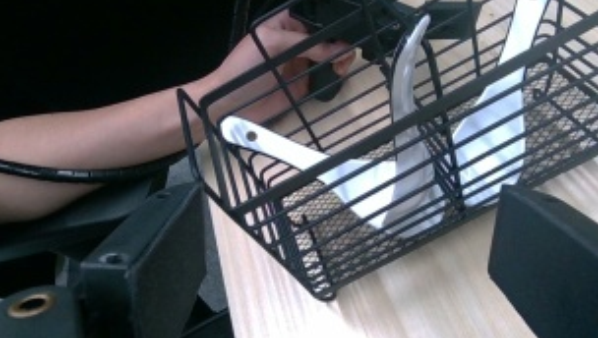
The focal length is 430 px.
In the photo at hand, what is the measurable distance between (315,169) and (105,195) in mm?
260

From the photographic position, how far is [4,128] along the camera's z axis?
350 millimetres

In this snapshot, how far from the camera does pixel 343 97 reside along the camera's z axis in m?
0.371

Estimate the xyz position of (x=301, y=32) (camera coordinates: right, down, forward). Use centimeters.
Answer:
(0.2, -9.9, 31.1)

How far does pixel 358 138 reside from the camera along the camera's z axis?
1.109 ft

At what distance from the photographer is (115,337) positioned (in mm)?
67

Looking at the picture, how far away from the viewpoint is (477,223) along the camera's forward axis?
26.3 cm

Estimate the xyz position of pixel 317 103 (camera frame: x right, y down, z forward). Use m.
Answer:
(0.017, -0.058, 0.379)

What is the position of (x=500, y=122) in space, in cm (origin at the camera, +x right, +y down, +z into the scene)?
(9.5, -2.2, 19.9)

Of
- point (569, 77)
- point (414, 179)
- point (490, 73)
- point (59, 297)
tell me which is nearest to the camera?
point (59, 297)

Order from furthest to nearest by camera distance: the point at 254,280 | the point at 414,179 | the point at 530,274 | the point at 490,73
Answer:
the point at 254,280
the point at 414,179
the point at 490,73
the point at 530,274

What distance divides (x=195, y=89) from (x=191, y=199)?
254 mm

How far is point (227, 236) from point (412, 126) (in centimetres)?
21.2

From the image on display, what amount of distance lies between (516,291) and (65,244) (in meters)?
0.400

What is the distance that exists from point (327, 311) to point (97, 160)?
0.215 m

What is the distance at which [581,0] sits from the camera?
0.330 m

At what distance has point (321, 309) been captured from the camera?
0.271 meters

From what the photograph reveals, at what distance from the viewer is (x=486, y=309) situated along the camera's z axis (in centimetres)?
23.3

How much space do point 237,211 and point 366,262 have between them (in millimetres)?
101

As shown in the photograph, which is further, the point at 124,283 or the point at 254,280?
the point at 254,280

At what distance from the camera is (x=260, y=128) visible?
0.790ft

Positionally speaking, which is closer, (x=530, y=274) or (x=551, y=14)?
(x=530, y=274)

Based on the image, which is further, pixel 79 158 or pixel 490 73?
pixel 79 158
